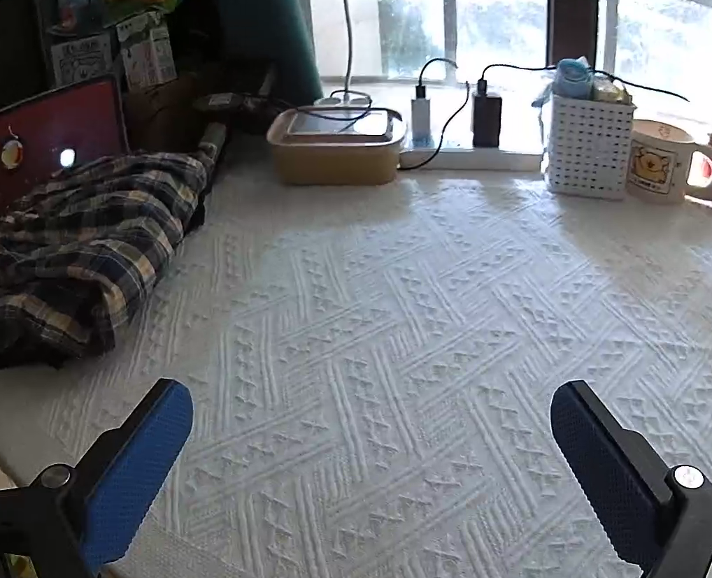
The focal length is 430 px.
The estimated depth of the point at (344, 351) from the camera is 0.29 metres.
The estimated depth of the point at (259, 52) from the camera is 0.53 metres.
The estimated depth of the point at (562, 416) from the camera is 0.10 metres.
The estimated depth of the point at (250, 455) from the camera is 0.23 metres.
The estimated depth of the point at (436, 162) from the camera is 0.52 metres.
The estimated depth of the point at (424, 205) from the camera is 0.45 metres.
The depth at the point at (289, 374) is 0.28 metres.
